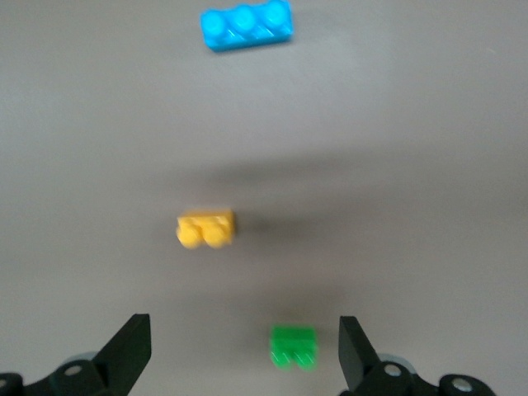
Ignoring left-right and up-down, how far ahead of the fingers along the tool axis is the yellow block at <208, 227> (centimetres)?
Around 23.3cm
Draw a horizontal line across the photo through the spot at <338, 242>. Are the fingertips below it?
Yes
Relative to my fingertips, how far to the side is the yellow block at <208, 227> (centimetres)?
Left 6.2cm
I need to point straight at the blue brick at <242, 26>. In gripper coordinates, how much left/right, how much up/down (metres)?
Left 0.014m, up 0.224m
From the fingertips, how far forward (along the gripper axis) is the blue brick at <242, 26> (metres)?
Around 0.177m
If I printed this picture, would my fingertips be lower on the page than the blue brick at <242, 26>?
Yes
